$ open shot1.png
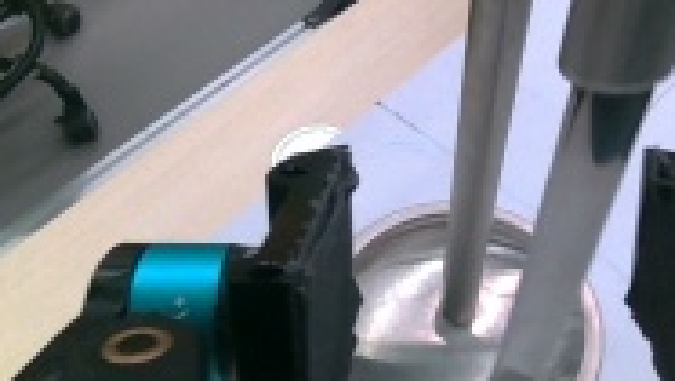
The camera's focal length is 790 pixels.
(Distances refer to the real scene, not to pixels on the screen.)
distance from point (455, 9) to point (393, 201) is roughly 18 cm
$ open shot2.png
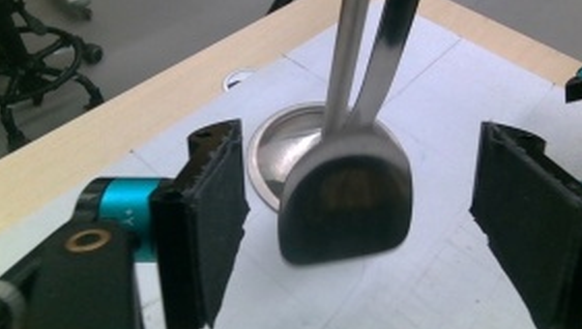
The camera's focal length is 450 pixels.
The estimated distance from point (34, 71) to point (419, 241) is 120 cm.
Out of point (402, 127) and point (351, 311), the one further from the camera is point (402, 127).
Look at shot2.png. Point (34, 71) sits 122 cm from the camera.
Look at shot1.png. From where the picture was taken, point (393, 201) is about 45 cm away.
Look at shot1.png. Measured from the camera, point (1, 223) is 124 cm away.
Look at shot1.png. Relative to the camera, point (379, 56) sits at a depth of 54 cm.
